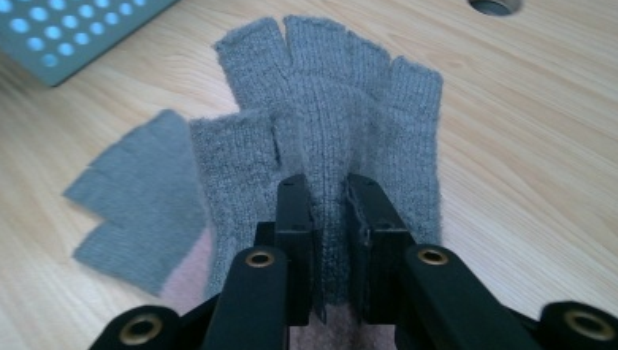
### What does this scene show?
A black gripper is pinching a knitted grey fingerless glove above a light wood-grain surface. A second, similar glove with a pinkish part lies partly beneath it. A perforated blue-green object is at the upper left, and a round dark-centred fitting is at the top right.

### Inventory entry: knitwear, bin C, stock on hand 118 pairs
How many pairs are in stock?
118 pairs

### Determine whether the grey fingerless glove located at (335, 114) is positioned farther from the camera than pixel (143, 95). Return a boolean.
False

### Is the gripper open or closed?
It is mostly closed, pinching a fold of fabric between its jaws.

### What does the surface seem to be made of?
Wood or wood-look laminate

